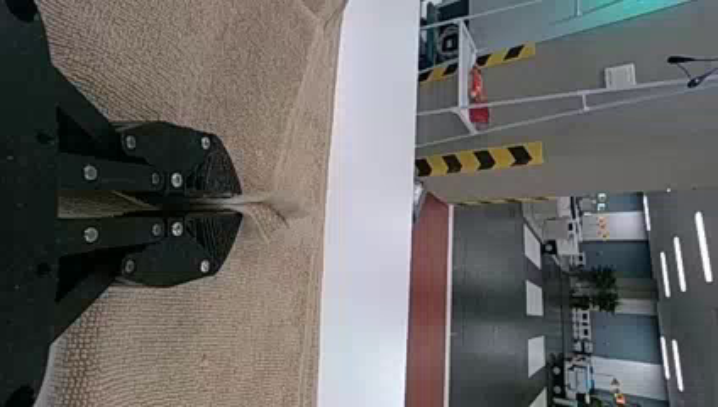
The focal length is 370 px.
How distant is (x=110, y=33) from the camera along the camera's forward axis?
0.169 m

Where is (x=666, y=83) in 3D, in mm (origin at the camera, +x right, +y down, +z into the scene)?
(1197, -468, 1445)

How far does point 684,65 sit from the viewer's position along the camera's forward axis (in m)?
1.661

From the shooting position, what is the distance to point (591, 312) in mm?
11139

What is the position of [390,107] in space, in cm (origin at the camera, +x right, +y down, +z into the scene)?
(3.0, -11.0, 42.8)

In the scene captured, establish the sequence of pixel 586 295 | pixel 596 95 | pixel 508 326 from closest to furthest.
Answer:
pixel 596 95 → pixel 508 326 → pixel 586 295

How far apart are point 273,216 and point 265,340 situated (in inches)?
3.13

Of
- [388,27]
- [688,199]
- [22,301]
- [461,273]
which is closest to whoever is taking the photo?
[22,301]

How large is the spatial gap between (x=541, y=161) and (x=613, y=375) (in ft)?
39.419

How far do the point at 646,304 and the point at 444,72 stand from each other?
11.757 meters

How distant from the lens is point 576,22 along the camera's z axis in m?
1.963

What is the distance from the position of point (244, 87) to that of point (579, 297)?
13.359 meters

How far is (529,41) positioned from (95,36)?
2.365 metres

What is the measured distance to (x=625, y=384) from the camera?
10487 millimetres

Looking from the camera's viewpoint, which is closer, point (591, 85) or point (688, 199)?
point (591, 85)

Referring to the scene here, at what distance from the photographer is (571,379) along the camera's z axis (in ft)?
25.032

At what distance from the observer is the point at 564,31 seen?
6.569ft

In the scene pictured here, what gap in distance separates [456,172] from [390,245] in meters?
1.869

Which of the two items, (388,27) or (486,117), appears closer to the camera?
(388,27)

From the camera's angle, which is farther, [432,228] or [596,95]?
[432,228]

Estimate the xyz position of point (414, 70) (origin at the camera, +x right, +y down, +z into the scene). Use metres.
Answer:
(0.067, -0.177, 0.493)

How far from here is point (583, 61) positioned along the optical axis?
1914mm

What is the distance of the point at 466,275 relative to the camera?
11.020ft
